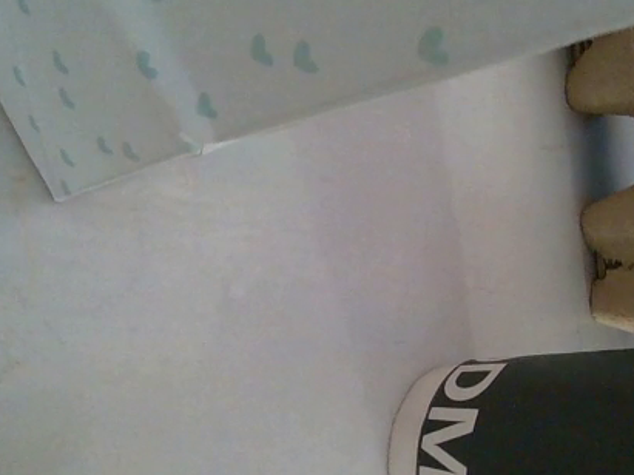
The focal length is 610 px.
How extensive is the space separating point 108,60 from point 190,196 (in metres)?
0.065

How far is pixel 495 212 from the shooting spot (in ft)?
0.801

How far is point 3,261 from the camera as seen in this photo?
0.388 ft

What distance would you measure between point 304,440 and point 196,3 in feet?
0.407

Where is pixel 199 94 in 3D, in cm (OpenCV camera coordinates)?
(-1.4, -1.7, 7.6)

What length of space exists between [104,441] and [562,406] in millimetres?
106

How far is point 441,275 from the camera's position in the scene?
21.4cm

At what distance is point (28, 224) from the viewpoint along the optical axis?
0.400 ft

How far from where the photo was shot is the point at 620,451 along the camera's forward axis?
0.414ft

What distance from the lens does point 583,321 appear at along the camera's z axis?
11.57 inches

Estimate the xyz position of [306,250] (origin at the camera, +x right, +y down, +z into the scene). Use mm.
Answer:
(-3, 4, 171)

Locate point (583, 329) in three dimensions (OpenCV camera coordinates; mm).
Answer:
(134, 46, 293)

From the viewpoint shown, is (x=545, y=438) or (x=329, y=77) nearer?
(x=329, y=77)

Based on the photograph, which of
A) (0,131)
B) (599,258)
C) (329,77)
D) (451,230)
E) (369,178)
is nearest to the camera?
(329,77)

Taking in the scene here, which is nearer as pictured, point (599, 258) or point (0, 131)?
point (0, 131)

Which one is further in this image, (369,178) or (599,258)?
(599,258)

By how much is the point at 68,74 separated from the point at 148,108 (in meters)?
0.018

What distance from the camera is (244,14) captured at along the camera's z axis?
0.066m

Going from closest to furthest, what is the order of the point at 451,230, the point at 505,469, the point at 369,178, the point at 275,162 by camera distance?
the point at 505,469 < the point at 275,162 < the point at 369,178 < the point at 451,230

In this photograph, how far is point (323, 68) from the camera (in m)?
0.063

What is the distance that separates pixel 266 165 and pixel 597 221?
200 millimetres

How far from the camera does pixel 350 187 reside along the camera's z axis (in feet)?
0.609

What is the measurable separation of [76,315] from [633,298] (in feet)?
0.816
